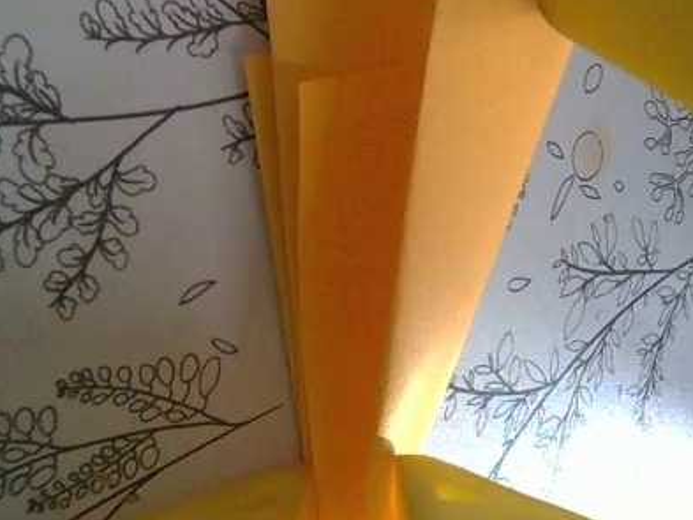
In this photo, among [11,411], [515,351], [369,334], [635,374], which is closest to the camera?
[11,411]

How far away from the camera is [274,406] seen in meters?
0.091

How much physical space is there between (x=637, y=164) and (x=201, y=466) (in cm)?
10.0

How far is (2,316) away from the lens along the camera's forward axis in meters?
0.070

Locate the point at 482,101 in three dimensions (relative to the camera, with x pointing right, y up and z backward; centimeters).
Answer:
(1.8, 2.1, -9.1)

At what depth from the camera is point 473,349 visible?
0.368ft

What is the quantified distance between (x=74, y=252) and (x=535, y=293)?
78 mm

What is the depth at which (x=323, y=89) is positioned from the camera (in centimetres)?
8.3

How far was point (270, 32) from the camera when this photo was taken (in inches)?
3.22

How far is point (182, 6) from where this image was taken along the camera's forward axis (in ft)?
0.251

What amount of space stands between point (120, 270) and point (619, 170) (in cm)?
9.6

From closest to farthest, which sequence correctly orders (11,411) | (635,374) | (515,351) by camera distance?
(11,411), (515,351), (635,374)

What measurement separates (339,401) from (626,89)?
0.083 m

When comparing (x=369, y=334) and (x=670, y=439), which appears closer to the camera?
(x=369, y=334)

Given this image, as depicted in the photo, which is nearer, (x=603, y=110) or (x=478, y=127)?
(x=478, y=127)

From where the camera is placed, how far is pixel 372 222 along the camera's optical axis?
0.088 meters

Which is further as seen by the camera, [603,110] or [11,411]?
[603,110]

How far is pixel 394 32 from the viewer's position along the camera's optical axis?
0.083 meters

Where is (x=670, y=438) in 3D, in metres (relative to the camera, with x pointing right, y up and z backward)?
(0.072, -0.040, -0.154)

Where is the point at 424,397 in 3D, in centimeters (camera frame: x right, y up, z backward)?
(1.1, -2.0, -10.2)

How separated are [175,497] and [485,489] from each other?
0.037 m

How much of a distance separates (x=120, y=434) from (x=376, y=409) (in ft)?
0.111

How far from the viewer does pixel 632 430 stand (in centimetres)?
14.4
